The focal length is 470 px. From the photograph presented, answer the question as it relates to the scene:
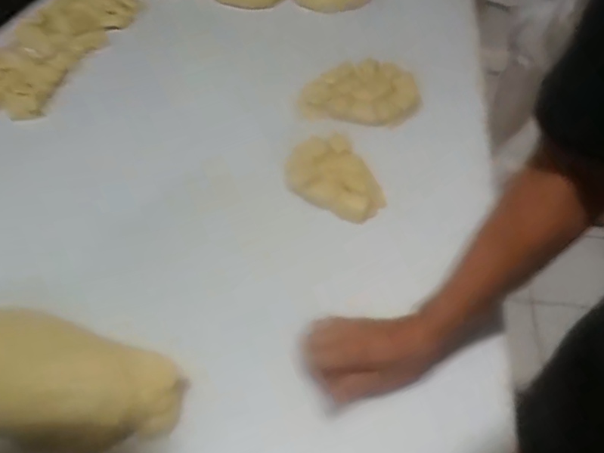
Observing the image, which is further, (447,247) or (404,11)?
(404,11)

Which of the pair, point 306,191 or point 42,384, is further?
point 306,191

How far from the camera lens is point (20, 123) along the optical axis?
0.84m

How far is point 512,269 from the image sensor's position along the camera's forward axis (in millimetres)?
455

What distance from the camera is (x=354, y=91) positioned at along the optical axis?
0.84m

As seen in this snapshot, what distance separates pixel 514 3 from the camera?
59.39 inches

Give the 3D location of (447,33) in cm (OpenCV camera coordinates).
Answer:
(44.6, -59.3, 141.1)

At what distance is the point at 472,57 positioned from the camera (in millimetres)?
1471

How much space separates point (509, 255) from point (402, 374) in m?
0.17

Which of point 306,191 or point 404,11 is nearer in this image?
point 306,191

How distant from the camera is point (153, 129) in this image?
116.3 centimetres

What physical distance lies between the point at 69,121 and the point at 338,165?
579 millimetres

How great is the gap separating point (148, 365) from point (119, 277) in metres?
0.53

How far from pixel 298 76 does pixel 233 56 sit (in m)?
0.20

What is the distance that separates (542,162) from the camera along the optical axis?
1.397ft

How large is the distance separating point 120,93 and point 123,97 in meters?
0.01

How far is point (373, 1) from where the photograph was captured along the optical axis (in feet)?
3.99

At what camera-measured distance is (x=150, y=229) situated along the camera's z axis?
3.467ft

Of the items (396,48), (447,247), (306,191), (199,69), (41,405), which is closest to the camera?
(41,405)

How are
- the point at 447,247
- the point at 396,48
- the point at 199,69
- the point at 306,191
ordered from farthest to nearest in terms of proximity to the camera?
the point at 396,48 > the point at 199,69 > the point at 447,247 > the point at 306,191

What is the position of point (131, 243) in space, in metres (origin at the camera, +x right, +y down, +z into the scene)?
(-0.347, 0.036, 1.024)

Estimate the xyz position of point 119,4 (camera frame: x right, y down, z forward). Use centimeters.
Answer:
(-41.0, -50.4, 112.9)

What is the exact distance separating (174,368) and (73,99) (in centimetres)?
72.2
